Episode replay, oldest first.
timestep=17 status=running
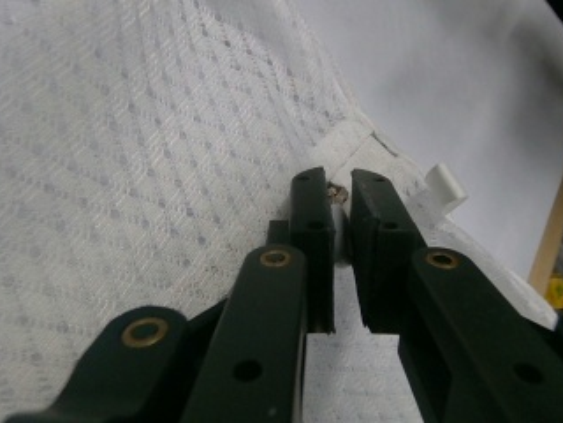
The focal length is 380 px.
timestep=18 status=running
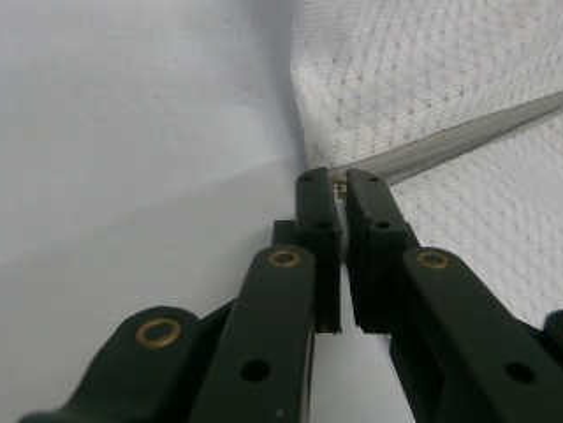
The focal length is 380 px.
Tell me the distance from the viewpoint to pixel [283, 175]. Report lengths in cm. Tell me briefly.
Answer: Pixel [283, 175] sits about 13.1 centimetres away.
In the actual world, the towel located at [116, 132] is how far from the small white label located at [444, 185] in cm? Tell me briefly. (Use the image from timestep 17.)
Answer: approx 9.7 centimetres
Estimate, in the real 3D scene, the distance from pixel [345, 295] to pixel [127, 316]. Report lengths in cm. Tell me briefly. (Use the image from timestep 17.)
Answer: Around 5.5 centimetres, point to point.
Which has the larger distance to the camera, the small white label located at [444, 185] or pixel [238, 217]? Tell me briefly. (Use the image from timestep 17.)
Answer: The small white label located at [444, 185], it's more distant.
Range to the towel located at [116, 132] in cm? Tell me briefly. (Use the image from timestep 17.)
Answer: 9.9 centimetres.
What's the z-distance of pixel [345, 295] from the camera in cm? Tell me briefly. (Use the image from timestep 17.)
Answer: 9.9 centimetres or so.
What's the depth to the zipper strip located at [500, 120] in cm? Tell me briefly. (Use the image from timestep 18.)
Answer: 16.3 centimetres or so.
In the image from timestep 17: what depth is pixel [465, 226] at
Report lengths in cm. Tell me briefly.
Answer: I'd say 14.1 centimetres.
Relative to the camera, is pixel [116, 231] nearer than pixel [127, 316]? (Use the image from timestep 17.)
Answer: No
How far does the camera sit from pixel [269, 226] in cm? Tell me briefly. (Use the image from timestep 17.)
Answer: 9.4 centimetres, roughly.
